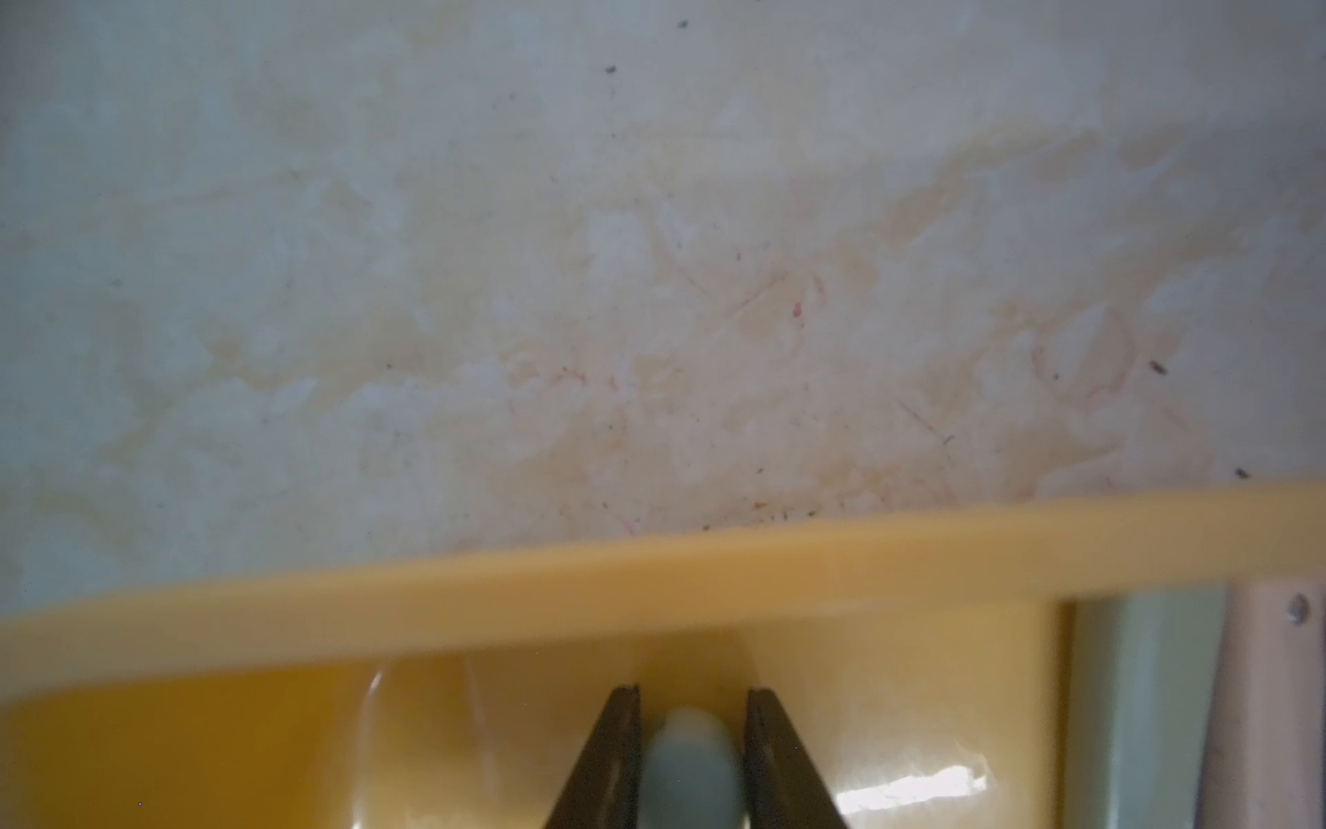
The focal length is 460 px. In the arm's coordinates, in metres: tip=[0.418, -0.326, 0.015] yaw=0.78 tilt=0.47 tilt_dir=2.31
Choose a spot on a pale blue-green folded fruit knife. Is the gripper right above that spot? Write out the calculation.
Pale blue-green folded fruit knife: at (693, 776)
Going straight down, the gripper lands at: (671, 689)
Offset right in the picture: about 0.004 m
Offset up in the picture: about -0.005 m
Picture right, in the arm's axes = (cos(yaw), sin(yaw)) = (cos(0.78), sin(0.78)) = (0.711, 0.703)
Picture up, in the arm's axes = (-sin(yaw), cos(yaw)) = (-0.703, 0.711)
Move = offset right * picture right + offset up * picture up = 0.004 * (0.711, 0.703) + (-0.005) * (-0.703, 0.711) = (0.006, -0.001) m
New position = tip + move = (0.418, -0.326) + (0.006, -0.001) = (0.424, -0.327) m
Length of the move = sqrt(0.006^2 + (-0.001)^2) = 0.006 m
Lined up (within 0.02 m)? 0.006 < 0.02, so yes
